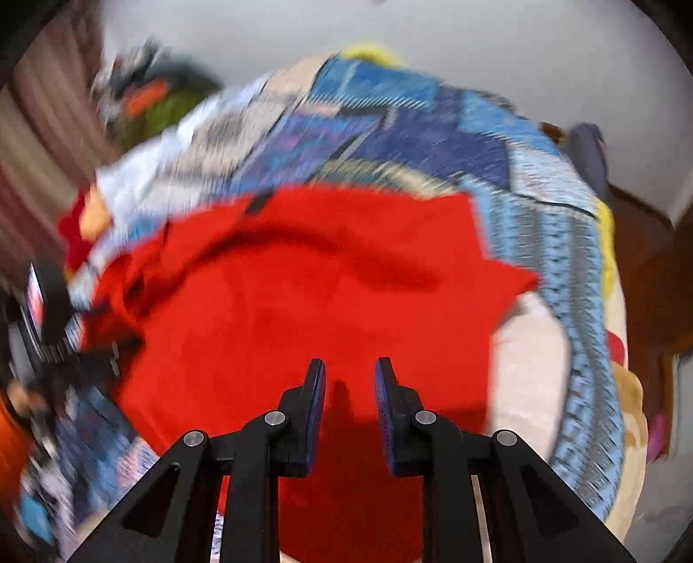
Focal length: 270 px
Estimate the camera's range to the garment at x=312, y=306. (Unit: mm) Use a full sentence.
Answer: The garment at x=312, y=306 lies at roughly 193 mm from the camera.
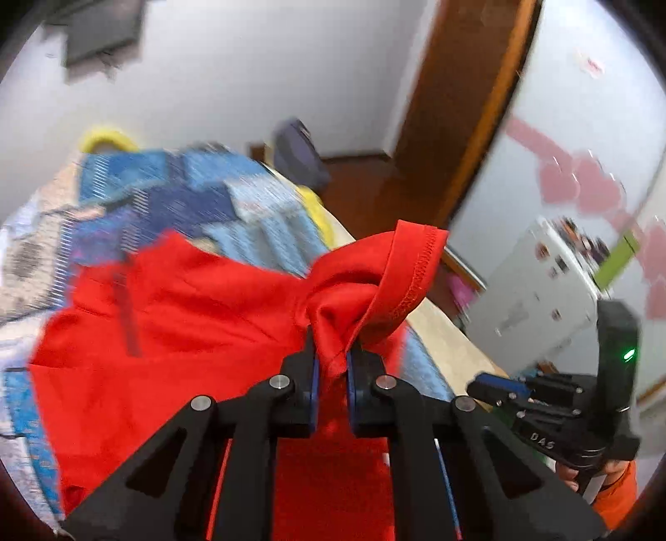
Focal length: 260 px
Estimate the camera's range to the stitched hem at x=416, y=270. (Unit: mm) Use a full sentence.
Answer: The stitched hem at x=416, y=270 lies at roughly 101 mm from the camera.
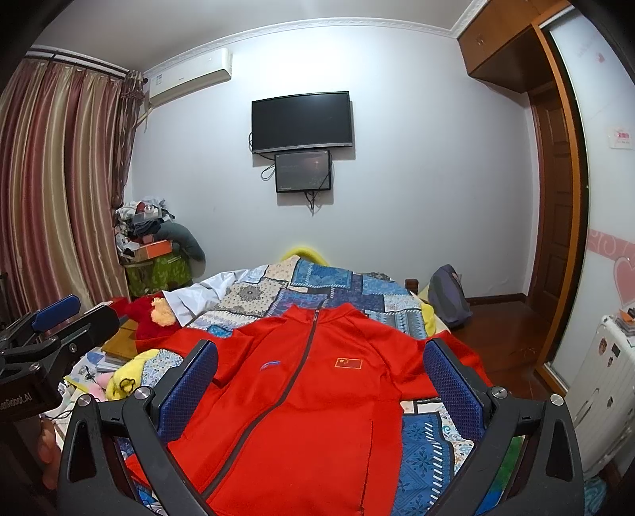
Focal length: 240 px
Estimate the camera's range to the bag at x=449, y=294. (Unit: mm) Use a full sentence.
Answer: The bag at x=449, y=294 lies at roughly 1622 mm from the camera.
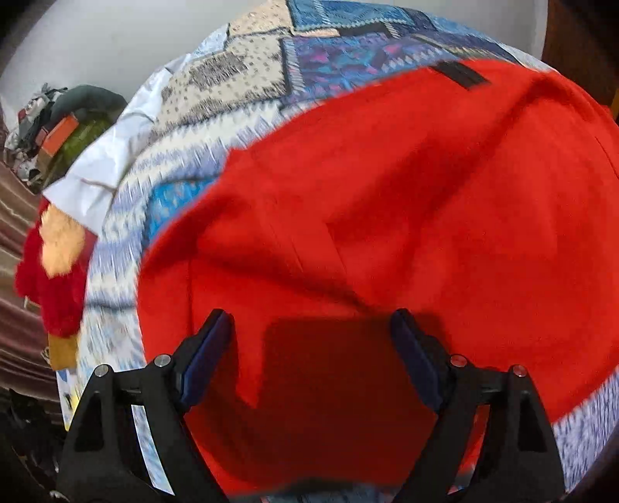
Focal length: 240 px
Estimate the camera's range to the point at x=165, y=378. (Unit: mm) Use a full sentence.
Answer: The point at x=165, y=378 lies at roughly 62 mm from the camera.
